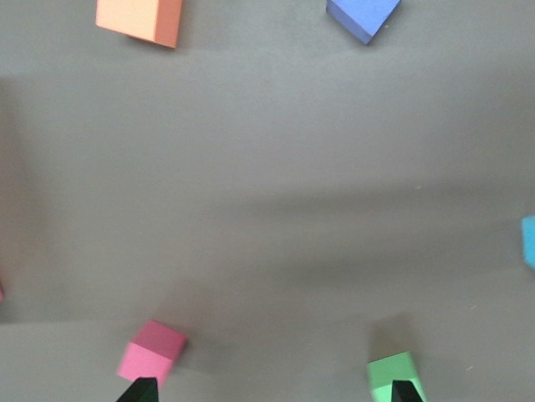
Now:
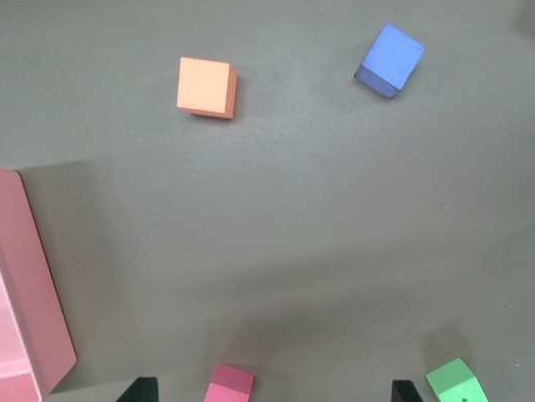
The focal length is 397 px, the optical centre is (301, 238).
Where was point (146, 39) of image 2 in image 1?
out of view
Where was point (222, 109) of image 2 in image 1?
[150, 36]
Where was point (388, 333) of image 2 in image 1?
[332, 316]
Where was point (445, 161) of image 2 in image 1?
[424, 131]
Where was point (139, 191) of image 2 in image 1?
[66, 123]
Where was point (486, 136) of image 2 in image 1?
[479, 107]
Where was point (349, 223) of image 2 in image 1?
[302, 190]
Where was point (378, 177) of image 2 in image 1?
[341, 141]
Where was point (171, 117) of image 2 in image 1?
[102, 37]
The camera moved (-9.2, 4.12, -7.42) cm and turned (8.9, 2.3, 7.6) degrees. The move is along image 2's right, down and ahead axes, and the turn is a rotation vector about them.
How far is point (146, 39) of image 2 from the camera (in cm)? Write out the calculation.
Match in image 1: out of view, so can't triangulate
Depth by eye ≈ 53.2 cm
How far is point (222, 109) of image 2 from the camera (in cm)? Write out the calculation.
Match in image 1: (150, 36)
Lens distortion: small
Corrected for the turn = (150, 36) rotated by (-8.9, -2.3, -7.6) degrees = (121, 127)
Disparity in x = 121 - 222 = -101 px
Pixels from centre = 121 - 301 = -180 px
Depth = (focal length · move right - pixels from centre · move ahead) / disparity = (397 · (-9.2) - (-180) · (-7.42)) / (-101) = (-3652.4 - 1335.6) / (-101) = -4988 / (-101) = 49.4 cm
